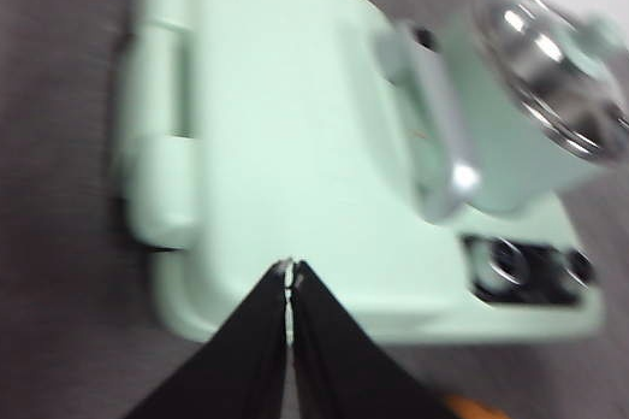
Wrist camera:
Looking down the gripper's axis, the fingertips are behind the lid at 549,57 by 27.9 centimeters.
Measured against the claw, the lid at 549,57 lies right.
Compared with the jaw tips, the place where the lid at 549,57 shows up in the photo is higher.
